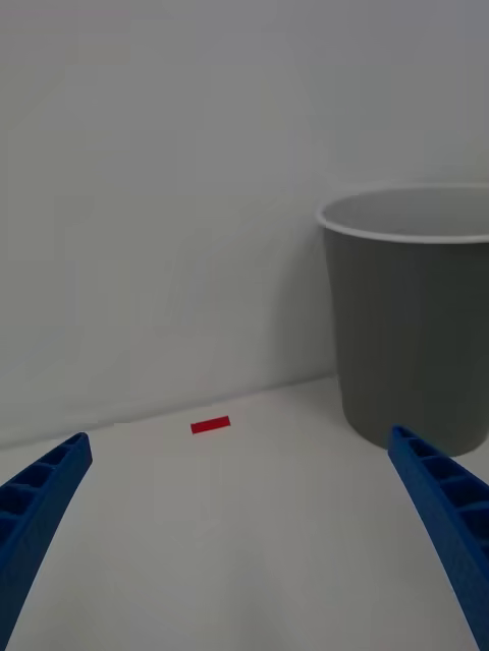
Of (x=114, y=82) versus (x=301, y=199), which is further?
(x=301, y=199)

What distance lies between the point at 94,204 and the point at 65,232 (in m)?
0.040

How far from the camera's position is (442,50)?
0.394m

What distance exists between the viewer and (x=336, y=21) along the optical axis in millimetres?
363

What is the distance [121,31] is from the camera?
33.3cm

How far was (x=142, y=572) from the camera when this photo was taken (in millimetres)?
331

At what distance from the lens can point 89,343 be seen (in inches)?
17.61

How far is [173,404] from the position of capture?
505mm

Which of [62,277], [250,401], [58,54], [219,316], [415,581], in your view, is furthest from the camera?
[250,401]

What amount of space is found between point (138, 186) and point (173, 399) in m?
0.255

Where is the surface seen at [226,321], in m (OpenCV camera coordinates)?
(-0.019, -0.007, 0.470)

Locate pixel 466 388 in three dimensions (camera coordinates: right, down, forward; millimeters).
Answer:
(192, 52, 343)

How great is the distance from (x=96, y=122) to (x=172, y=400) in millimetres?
315

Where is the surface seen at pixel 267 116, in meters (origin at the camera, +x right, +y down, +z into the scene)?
(0.024, -0.204, 0.384)

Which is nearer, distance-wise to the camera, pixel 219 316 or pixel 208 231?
pixel 208 231

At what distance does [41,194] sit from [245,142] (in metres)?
0.200

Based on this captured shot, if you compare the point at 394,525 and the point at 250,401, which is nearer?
the point at 394,525

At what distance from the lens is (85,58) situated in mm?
336

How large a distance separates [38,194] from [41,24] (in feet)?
0.440

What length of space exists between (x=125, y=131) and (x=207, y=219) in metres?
0.110

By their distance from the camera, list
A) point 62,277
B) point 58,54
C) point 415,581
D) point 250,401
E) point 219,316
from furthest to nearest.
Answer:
1. point 250,401
2. point 219,316
3. point 62,277
4. point 58,54
5. point 415,581

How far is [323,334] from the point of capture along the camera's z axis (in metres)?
0.506

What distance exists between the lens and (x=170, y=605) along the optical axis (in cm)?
30.5
